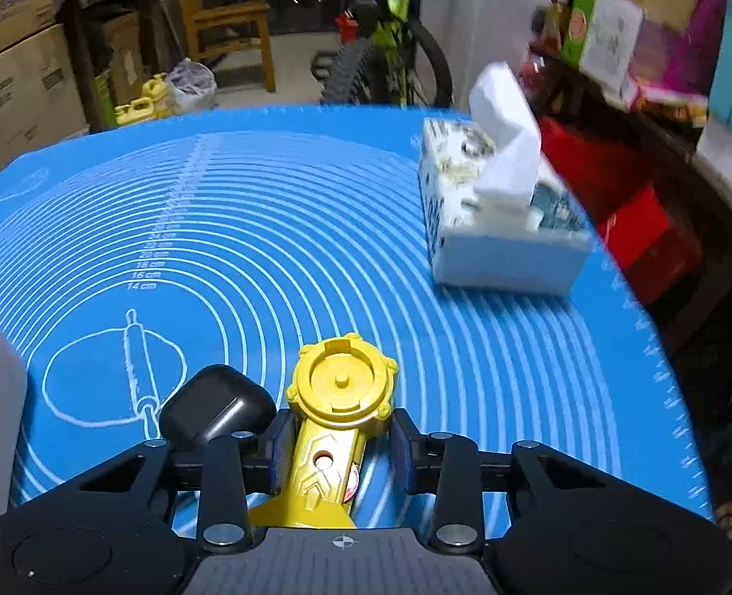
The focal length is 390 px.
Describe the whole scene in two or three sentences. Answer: A black gripper reaches over a table covered by a blue mat printed with white circles, with a yellow plastic object between its fingers and a rounded black object beside it. A tissue box stands further back on the right side of the mat. Behind the table are a bicycle, a wooden stool, cardboard boxes and other household clutter.
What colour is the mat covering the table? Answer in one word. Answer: Blue
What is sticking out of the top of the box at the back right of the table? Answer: A white tissue
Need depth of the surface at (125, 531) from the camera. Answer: 47 millimeters
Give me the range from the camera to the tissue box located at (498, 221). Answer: 194 millimeters
